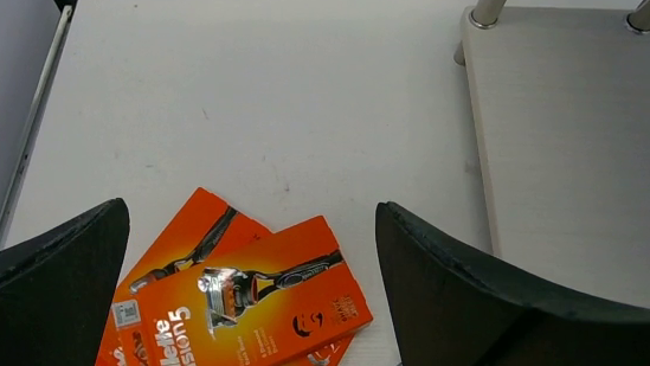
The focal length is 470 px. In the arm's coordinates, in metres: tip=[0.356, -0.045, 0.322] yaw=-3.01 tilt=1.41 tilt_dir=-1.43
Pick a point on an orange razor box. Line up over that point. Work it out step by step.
Orange razor box: at (272, 299)
Going straight down, the gripper lands at: (278, 336)
Gap right in the picture ≈ -0.004 m
Gap up in the picture ≈ 0.029 m
Picture right, in the arm's axes = (cos(yaw), sin(yaw)) = (cos(-3.01), sin(-3.01)) = (-0.991, -0.131)
Picture up, in the arm's axes = (-sin(yaw), cos(yaw)) = (0.131, -0.991)
Move = gap right × picture right + gap up × picture up = -0.004 × (-0.991, -0.131) + 0.029 × (0.131, -0.991) = (0.008, -0.028) m
New position = tip + move = (0.356, -0.045) + (0.008, -0.028) = (0.364, -0.073) m
Distance to move = √(0.008² + (-0.028)²) = 0.029 m
Lined up already (within 0.02 m)? 0.029 ≥ 0.02, so no
